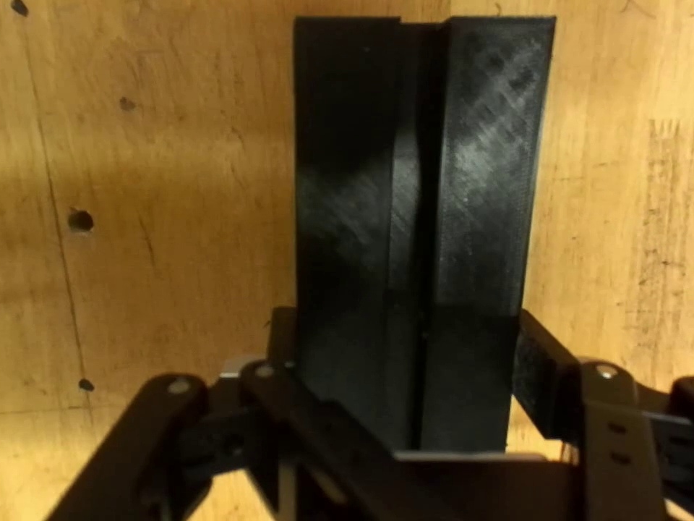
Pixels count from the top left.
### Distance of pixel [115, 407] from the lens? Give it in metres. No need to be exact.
Roughly 0.22 m from the viewpoint.

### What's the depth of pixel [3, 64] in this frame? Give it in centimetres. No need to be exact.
It's about 18 cm away.

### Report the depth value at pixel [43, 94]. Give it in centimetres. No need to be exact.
19 cm or so.

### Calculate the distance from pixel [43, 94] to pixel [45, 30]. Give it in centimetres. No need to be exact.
I get 2 cm.

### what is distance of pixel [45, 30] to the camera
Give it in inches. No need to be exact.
The camera is 7 in from pixel [45, 30].

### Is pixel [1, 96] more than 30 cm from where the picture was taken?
Nope.

